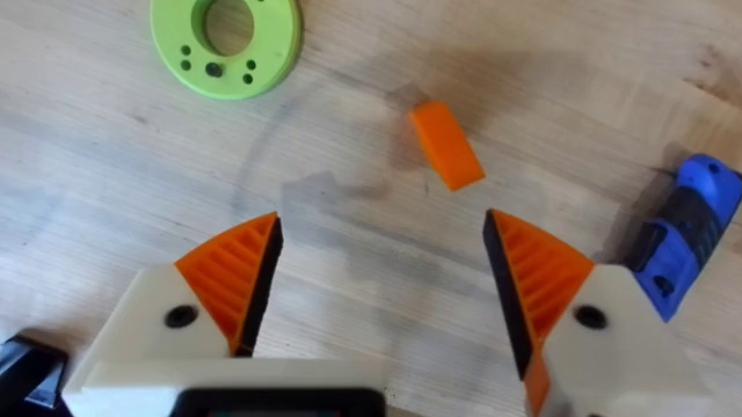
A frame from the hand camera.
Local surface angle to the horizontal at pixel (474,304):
0°
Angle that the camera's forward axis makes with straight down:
17°
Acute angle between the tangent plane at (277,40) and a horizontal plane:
1°
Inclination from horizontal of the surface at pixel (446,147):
44°
